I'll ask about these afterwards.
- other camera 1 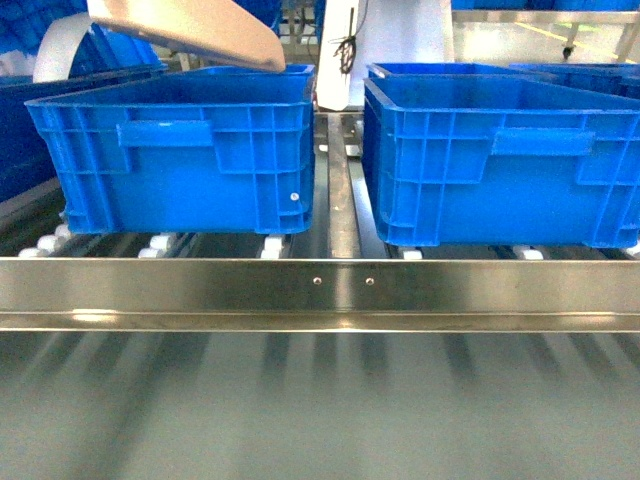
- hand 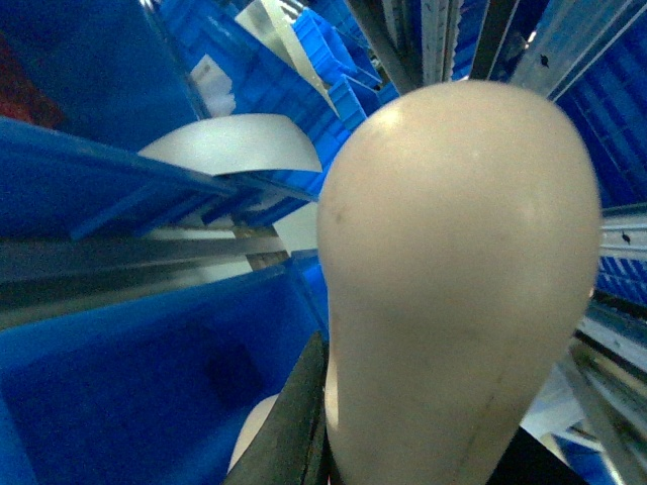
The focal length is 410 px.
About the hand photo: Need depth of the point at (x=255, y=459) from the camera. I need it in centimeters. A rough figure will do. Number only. 6
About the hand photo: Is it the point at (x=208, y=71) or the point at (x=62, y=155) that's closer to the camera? point at (x=62, y=155)
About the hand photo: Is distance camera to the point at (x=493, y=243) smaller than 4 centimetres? no
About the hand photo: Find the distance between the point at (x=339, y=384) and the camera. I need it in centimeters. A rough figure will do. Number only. 7
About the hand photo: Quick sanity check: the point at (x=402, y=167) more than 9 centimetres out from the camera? no
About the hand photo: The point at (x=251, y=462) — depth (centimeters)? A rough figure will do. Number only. 6
